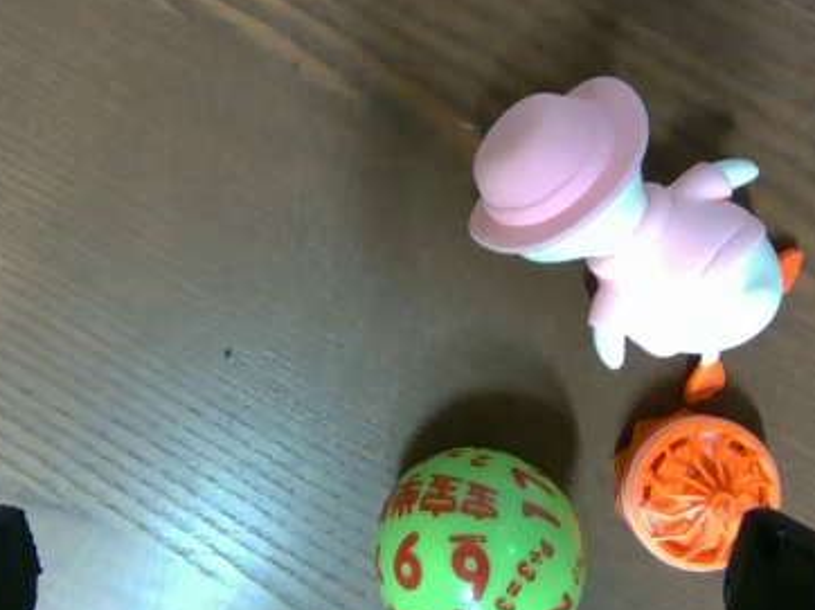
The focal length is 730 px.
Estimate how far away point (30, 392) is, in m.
0.271
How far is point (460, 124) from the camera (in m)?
0.267
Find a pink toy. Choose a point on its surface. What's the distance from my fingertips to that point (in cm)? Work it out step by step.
Where the fingertips would meet: at (357, 547), depth ≈ 9.5 cm
Pink toy: at (694, 277), depth ≈ 22.2 cm
Forward = object depth − fingertip depth = 22.2 − 9.5 = 12.7 cm
Right of the fingertips ≈ 10.1 cm
Down from the fingertips ≈ -3.7 cm
Distance = √(forward² + right² + down²) = √(12.7² + 10.1² + (-3.7)²) = 16.6 cm
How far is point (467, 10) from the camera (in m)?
0.267
